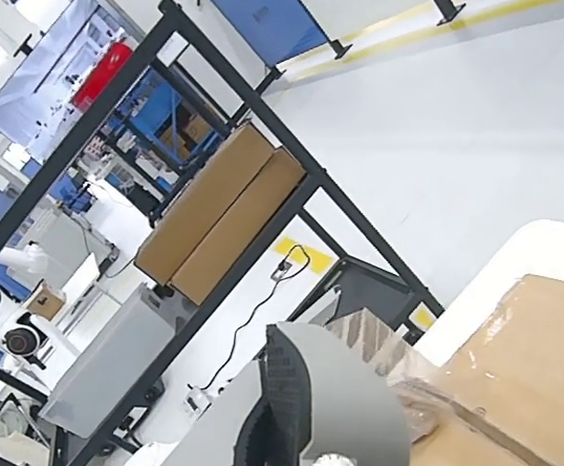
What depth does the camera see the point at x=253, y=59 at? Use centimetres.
353.4 centimetres

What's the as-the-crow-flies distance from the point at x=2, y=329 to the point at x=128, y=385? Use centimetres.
143.1 centimetres

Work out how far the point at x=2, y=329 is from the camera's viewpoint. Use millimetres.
1969 millimetres

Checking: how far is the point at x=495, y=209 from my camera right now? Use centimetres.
139.7 centimetres

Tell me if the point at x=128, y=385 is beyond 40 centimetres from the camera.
Yes

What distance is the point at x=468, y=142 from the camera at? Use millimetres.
1697 millimetres

